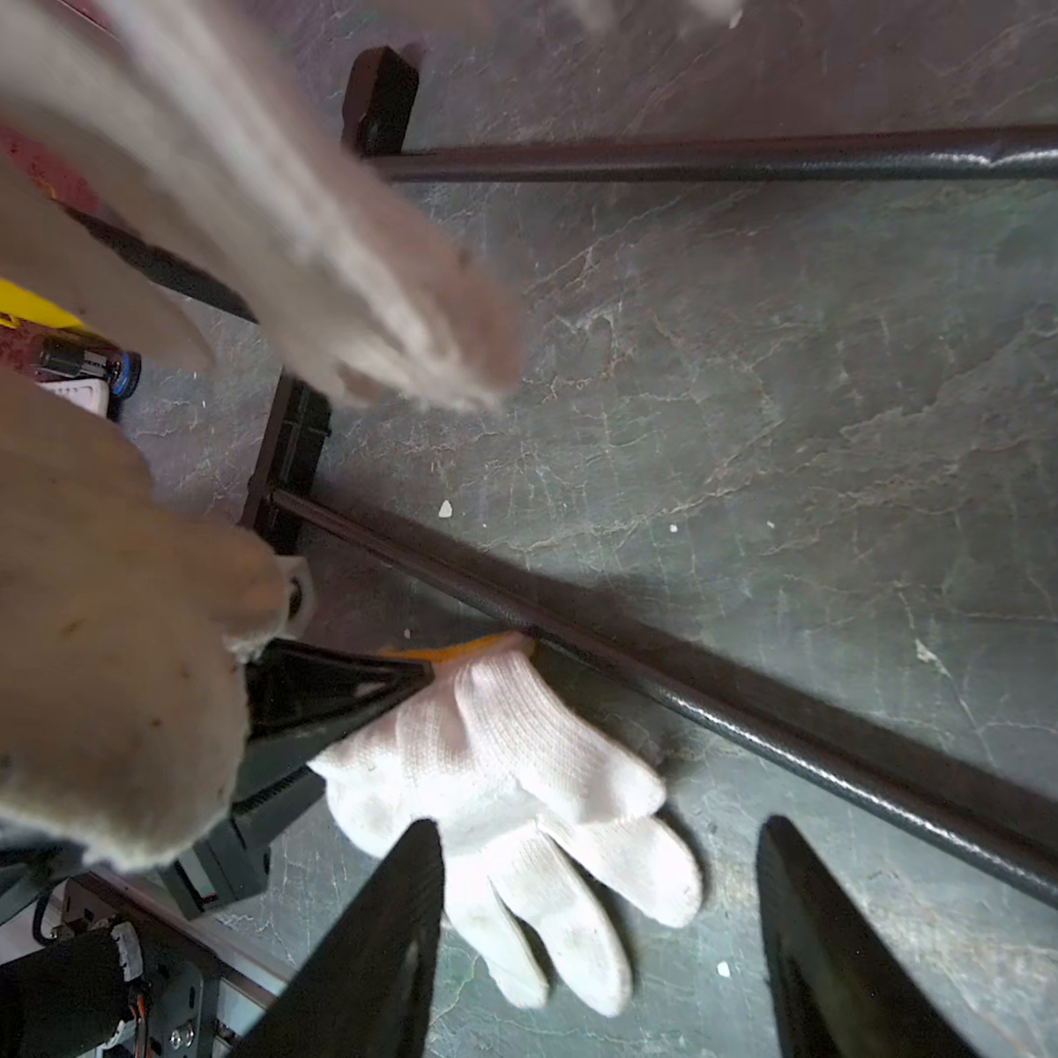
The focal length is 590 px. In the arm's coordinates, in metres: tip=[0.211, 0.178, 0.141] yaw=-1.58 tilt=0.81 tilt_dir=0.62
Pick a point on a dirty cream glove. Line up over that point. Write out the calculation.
Dirty cream glove: pixel (479, 758)
Spot straight below the gripper: (786, 739)
Error right in the picture ≈ -0.097 m
Error up in the picture ≈ -0.010 m
Picture right, in the arm's axes = (cos(yaw), sin(yaw)) = (cos(-1.58), sin(-1.58)) = (-0.009, -1.000)
Picture up, in the arm's axes = (-sin(yaw), cos(yaw)) = (1.000, -0.009)
Move = error right * picture right + error up * picture up = -0.097 * (-0.009, -1.000) + (-0.010) * (1.000, -0.009) = (-0.009, 0.097) m
Goal = tip + move = (0.211, 0.178) + (-0.009, 0.097) = (0.202, 0.275) m
Distance to move = sqrt((-0.009)^2 + 0.097^2) = 0.097 m
Lined up to begin with (within 0.02 m)? 0.097 >= 0.02, so no
